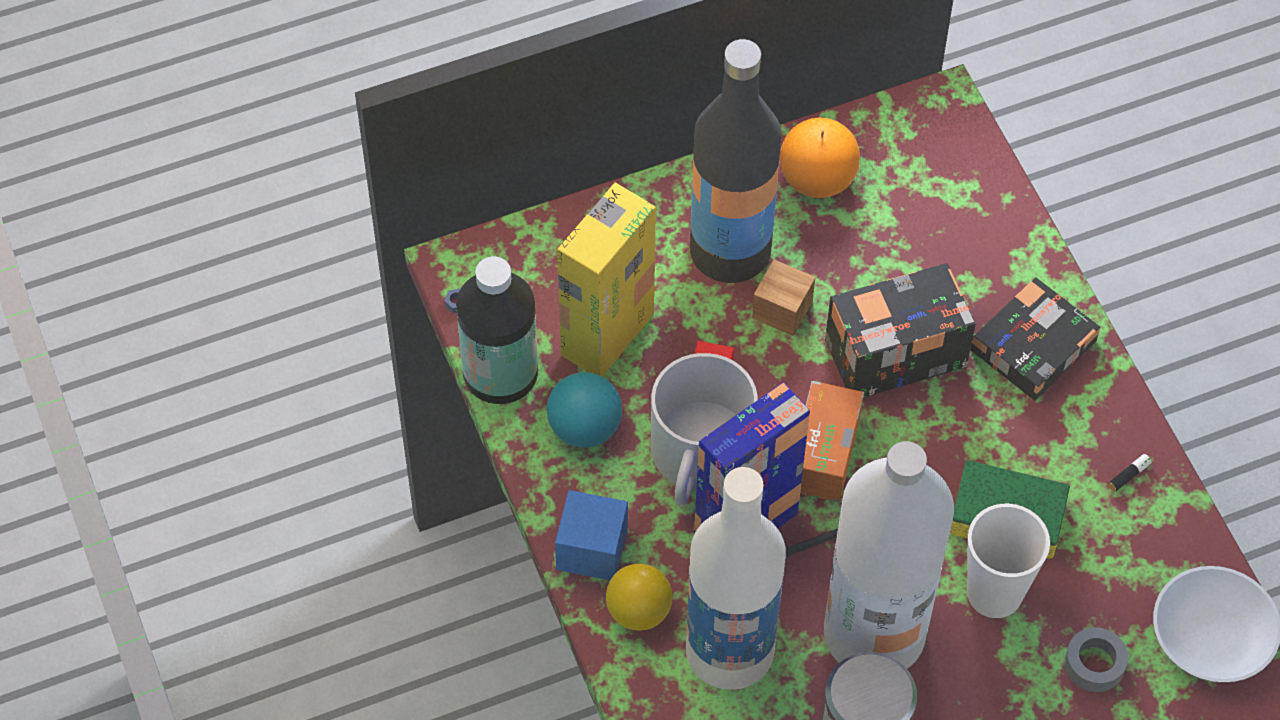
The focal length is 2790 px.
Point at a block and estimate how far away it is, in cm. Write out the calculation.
Pixel: (591, 535)
Opposite edges: (583, 574), (599, 496)
Size in pixels = sqrt((599 - 583)^2 + (574 - 496)^2) = 80 px
Actual size ≈ 6.9 cm
Distance = focal length * actual size / size in pixels = 2790 * 6.9 / 80 = 240.6 cm
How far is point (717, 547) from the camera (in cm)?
219.2
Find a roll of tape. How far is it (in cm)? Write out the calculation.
Pixel: (1103, 643)
Opposite edges: (1086, 689), (1106, 629)
Size in pixels = sqrt((1106 - 1086)^2 + (689 - 629)^2) = 63 px
Actual size ≈ 5.6 cm
Distance = focal length * actual size / size in pixels = 2790 * 5.6 / 63 = 248.0 cm
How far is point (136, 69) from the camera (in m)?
3.52
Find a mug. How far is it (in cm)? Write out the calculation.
Pixel: (693, 412)
Opposite edges: (655, 464), (727, 358)
Size in pixels = sqrt((727 - 655)^2 + (464 - 358)^2) = 128 px
Actual size ≈ 11.3 cm
Distance = focal length * actual size / size in pixels = 2790 * 11.3 / 128 = 246.3 cm
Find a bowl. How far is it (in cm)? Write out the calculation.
Pixel: (1217, 624)
Opposite edges: (1217, 566), (1217, 681)
Size in pixels = 681 - 566 = 115 px
Actual size ≈ 10.2 cm
Distance = focal length * actual size / size in pixels = 2790 * 10.2 / 115 = 247.5 cm
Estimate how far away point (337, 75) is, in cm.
351.9
